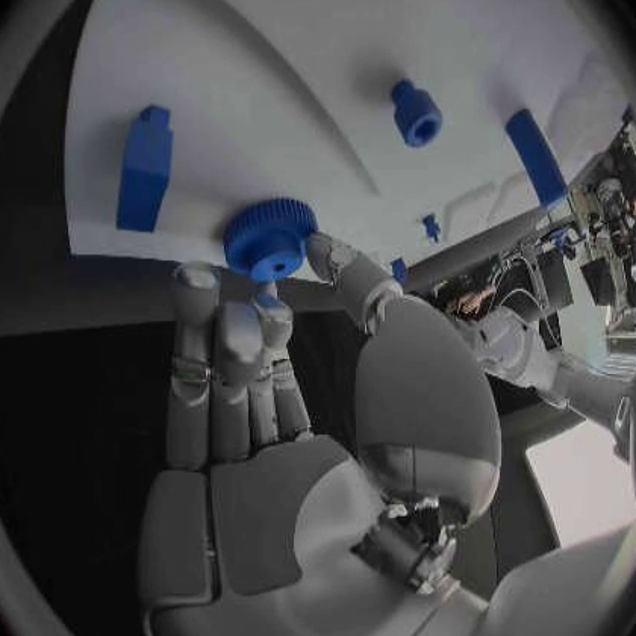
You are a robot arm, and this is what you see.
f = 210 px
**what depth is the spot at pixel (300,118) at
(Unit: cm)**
Roughly 6.2 cm.

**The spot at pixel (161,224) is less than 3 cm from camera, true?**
No.

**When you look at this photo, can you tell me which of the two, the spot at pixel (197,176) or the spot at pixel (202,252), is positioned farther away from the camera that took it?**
The spot at pixel (202,252).

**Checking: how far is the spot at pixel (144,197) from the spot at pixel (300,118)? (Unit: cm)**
Roughly 5.7 cm.

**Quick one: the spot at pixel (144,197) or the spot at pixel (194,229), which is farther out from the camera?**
The spot at pixel (194,229).

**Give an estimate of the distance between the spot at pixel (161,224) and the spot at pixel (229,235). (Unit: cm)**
Roughly 3.8 cm.

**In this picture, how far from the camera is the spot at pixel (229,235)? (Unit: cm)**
Roughly 10.4 cm.

